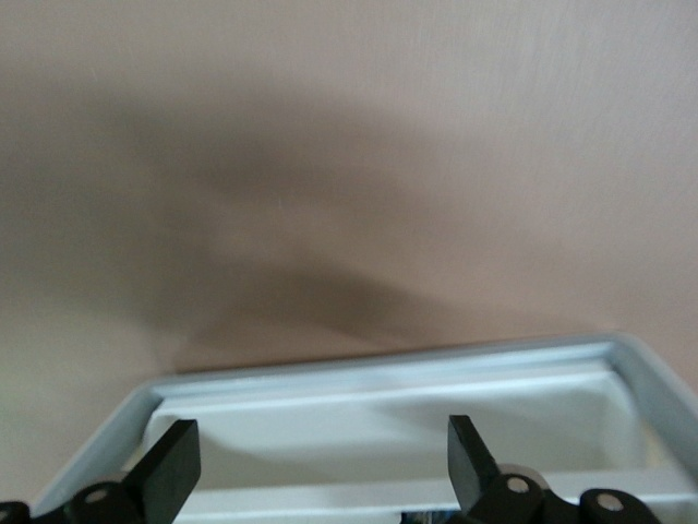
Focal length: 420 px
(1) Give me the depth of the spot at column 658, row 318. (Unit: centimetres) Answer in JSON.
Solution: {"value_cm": 21}
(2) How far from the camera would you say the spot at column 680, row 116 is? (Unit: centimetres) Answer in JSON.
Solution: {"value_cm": 17}
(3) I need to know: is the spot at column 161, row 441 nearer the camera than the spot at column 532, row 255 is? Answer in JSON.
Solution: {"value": true}
